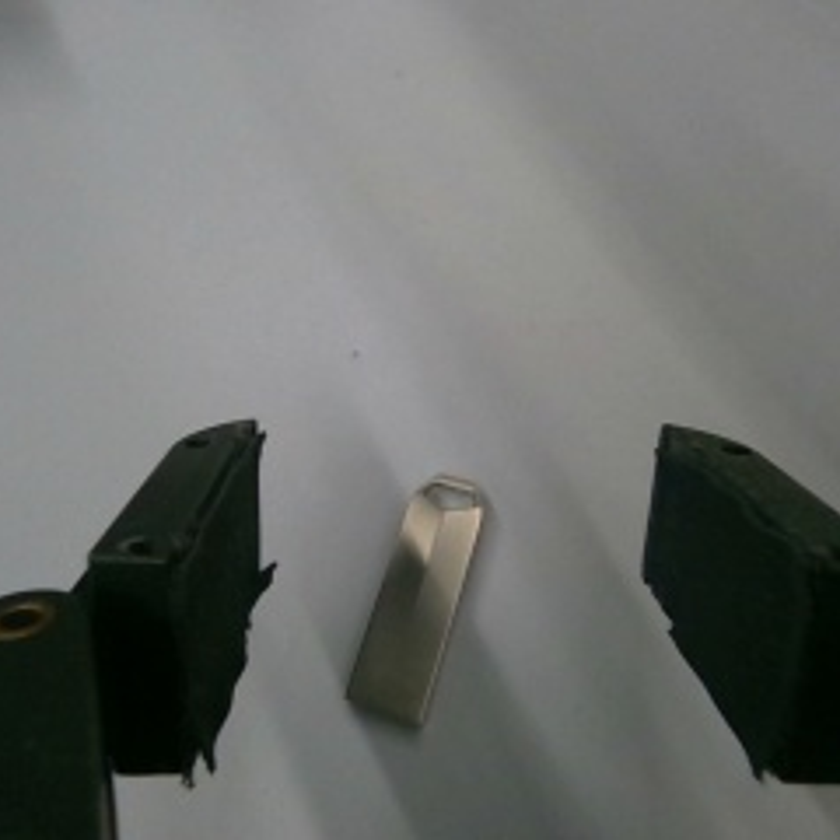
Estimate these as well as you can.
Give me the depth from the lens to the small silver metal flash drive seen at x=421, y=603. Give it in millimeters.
118 millimeters from the camera.
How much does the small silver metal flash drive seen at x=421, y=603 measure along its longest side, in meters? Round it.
Roughly 0.04 meters.
